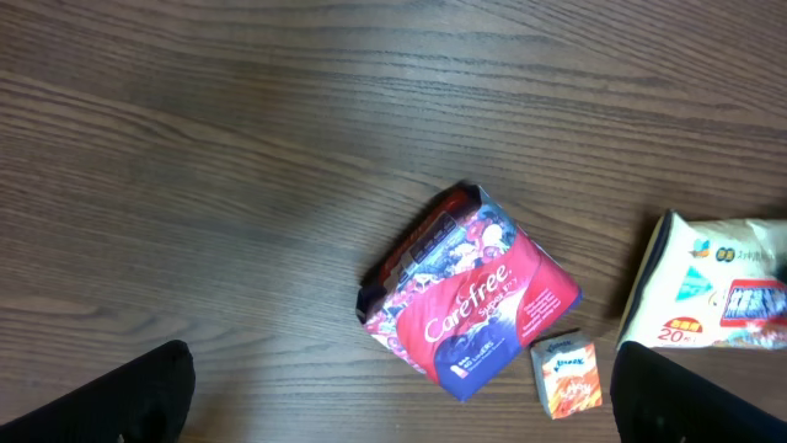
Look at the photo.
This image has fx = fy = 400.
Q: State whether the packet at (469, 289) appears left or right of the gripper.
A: right
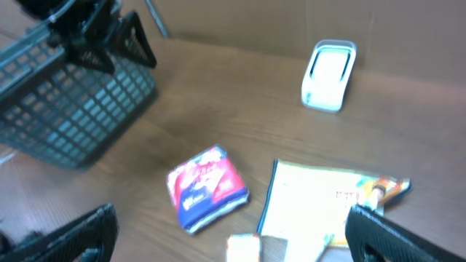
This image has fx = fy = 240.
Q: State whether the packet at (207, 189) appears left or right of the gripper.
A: left
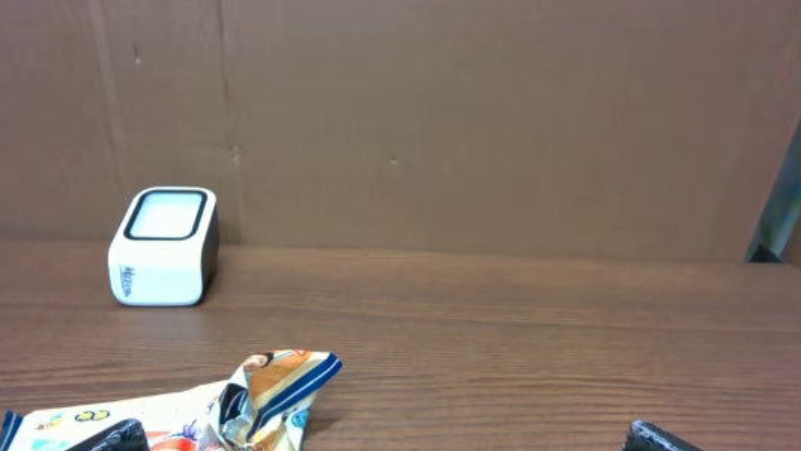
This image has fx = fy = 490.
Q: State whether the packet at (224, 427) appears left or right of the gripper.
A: left
